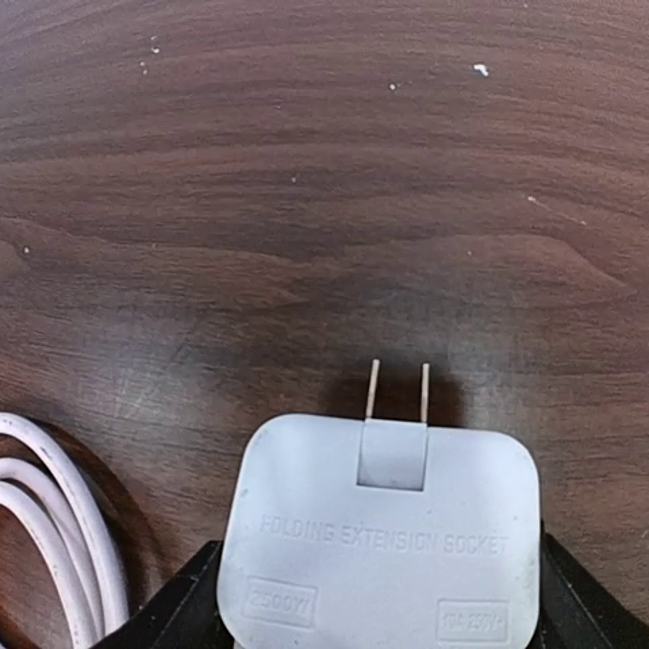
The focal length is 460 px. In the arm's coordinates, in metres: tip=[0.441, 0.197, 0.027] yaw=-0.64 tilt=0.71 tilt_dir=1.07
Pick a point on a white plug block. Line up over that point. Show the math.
White plug block: pixel (390, 534)
Spot straight below the gripper: (375, 567)
Offset right in the image ≈ 0.004 m
Offset up in the image ≈ 0.009 m
Image right, in the arm's axes = (cos(yaw), sin(yaw)) = (cos(-0.64), sin(-0.64)) = (0.802, -0.597)
Image up, in the arm's axes = (-sin(yaw), cos(yaw)) = (0.597, 0.802)
Move = offset right × image right + offset up × image up = 0.004 × (0.802, -0.597) + 0.009 × (0.597, 0.802) = (0.009, 0.005) m
New position = tip + move = (0.441, 0.197) + (0.009, 0.005) = (0.450, 0.202) m
Length of the move = √(0.009² + 0.005²) = 0.010 m
Already lined up (within 0.02 m)? 0.010 < 0.02, so yes
